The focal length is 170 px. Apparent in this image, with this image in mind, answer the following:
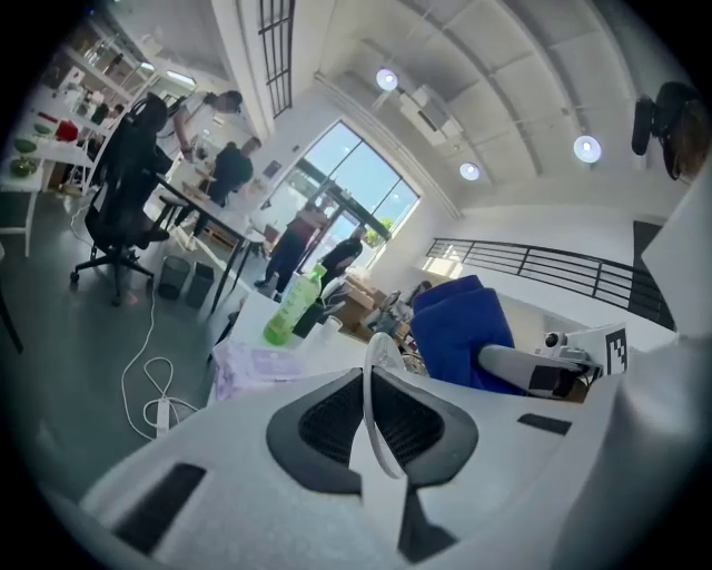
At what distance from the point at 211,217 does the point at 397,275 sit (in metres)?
4.818

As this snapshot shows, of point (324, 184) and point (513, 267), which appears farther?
point (324, 184)

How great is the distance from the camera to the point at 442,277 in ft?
13.670

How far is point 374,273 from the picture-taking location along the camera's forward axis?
497.6 centimetres

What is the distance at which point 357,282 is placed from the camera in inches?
146.23

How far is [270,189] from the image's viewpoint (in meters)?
3.495

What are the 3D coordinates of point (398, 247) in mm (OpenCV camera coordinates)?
(1128, -1135, 5053)

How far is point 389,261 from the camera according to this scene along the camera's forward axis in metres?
5.050

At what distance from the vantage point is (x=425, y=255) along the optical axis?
5.294 m

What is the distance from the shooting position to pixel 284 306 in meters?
0.358

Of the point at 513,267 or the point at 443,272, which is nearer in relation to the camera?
the point at 513,267

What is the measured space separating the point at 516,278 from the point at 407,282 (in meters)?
3.189

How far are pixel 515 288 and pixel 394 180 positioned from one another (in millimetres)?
4400

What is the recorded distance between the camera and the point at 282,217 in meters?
4.020

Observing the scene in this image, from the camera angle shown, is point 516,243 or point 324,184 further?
point 324,184

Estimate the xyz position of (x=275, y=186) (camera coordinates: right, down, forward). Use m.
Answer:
(-2.174, -2.468, 3.624)

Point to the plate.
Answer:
(367, 408)

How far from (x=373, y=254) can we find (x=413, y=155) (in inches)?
124.40
